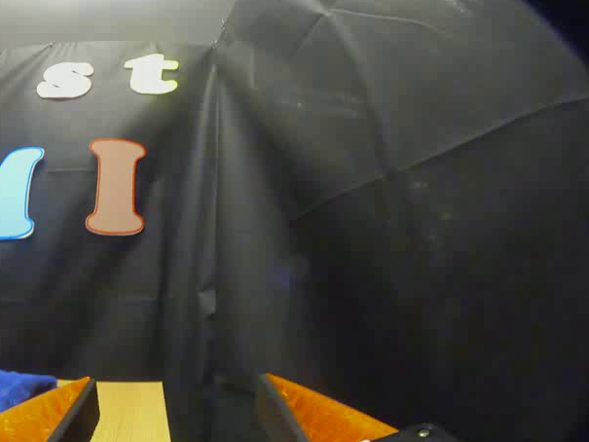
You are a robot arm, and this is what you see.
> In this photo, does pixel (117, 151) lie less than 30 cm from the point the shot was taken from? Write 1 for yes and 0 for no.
0
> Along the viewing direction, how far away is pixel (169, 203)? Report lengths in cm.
64.6 cm
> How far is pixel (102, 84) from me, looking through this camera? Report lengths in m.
0.574 m
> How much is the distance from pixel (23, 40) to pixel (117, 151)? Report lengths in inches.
18.8 in
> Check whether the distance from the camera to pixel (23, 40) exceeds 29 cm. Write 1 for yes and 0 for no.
1
